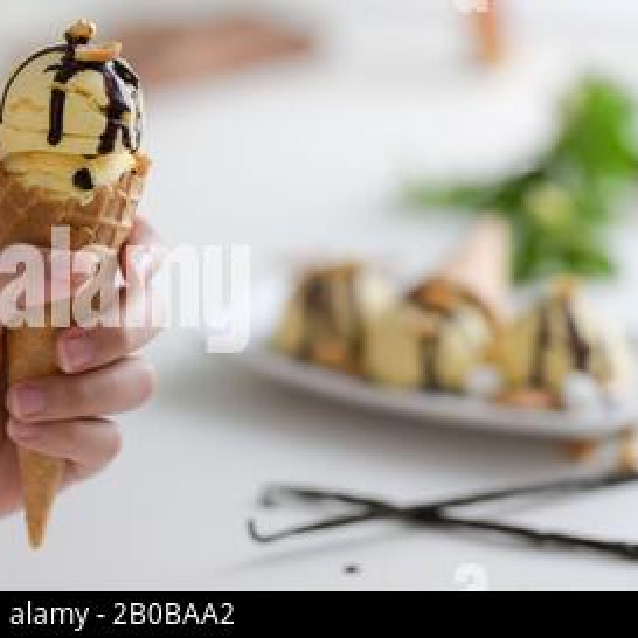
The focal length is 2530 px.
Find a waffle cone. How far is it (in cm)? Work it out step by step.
Location: (38, 344)
Edges: (29, 541), (57, 199)
Size in the image = √((57 − 29)² + (541 − 199)²) = 343 px
Physical size ≈ 11.8 cm
Depth = focal length × physical size ÷ size in the image = 2530 × 11.8 ÷ 343 = 87.0 cm
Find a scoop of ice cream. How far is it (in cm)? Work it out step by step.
Location: (71, 118)
Edges: (43, 188), (94, 29)
Size in the image = √((94 − 43)² + (188 − 29)²) = 167 px
Physical size ≈ 5.6 cm
Depth = focal length × physical size ÷ size in the image = 2530 × 5.6 ÷ 167 = 84.8 cm
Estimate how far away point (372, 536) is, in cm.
103.2
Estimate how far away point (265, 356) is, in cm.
118.7
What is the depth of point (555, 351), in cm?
111.3
